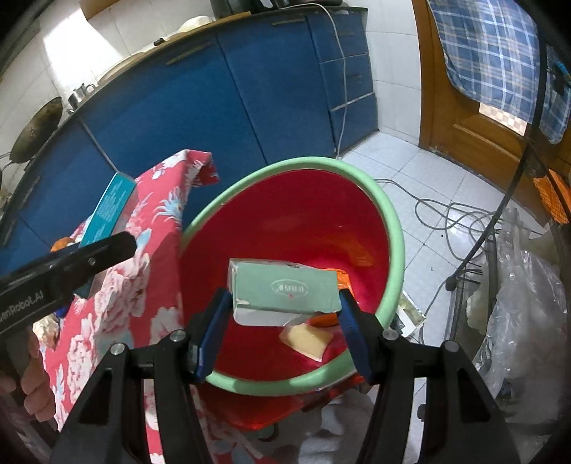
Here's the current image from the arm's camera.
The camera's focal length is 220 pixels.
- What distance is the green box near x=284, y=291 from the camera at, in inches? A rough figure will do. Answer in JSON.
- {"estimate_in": 4}
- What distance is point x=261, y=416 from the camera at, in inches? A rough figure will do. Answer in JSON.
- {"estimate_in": 7}
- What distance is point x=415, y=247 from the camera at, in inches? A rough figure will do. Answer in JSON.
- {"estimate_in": 27}
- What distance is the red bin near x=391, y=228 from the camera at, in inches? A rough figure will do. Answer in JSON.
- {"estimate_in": 6}
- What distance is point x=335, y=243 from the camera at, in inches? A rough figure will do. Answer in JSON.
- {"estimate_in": 14}
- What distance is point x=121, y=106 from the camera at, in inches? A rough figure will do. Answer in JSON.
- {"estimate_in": 16}
